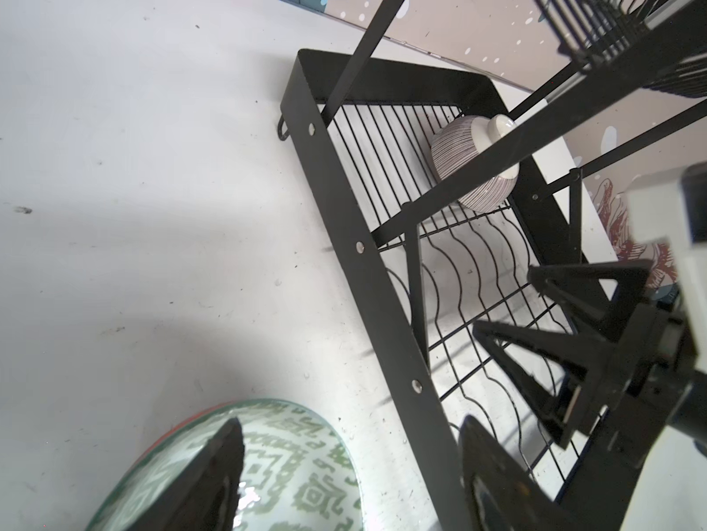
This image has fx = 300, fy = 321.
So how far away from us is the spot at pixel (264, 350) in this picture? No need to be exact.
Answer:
The spot at pixel (264, 350) sits about 8 inches away.
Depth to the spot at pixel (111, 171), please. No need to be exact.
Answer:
About 8 inches from the camera.
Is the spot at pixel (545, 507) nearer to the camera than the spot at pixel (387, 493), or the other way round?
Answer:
I'd say the spot at pixel (545, 507).
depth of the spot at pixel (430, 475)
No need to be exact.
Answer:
8 inches.
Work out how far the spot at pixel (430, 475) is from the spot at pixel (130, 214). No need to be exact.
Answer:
approx 10 inches
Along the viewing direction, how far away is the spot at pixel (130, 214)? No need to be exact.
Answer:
That's 8 inches.
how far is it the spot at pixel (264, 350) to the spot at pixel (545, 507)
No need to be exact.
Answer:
Best guess: 7 inches.
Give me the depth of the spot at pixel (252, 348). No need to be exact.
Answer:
Looks like 8 inches.
